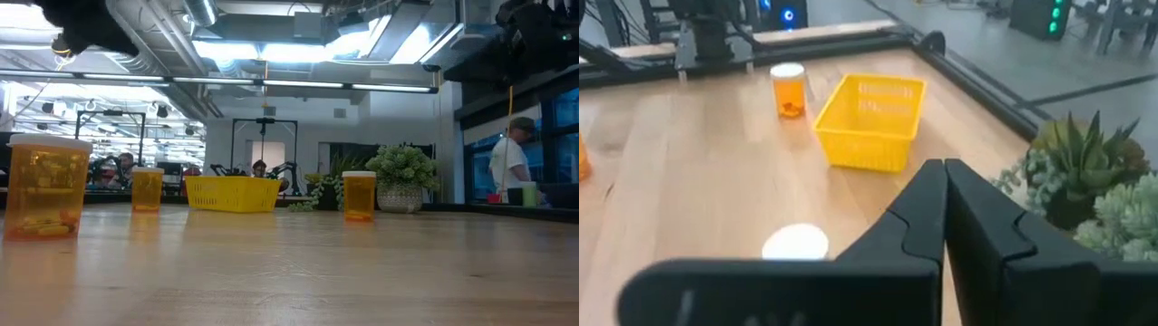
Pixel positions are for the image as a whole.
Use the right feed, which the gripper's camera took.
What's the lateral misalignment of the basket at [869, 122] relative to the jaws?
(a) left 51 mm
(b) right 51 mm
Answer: a
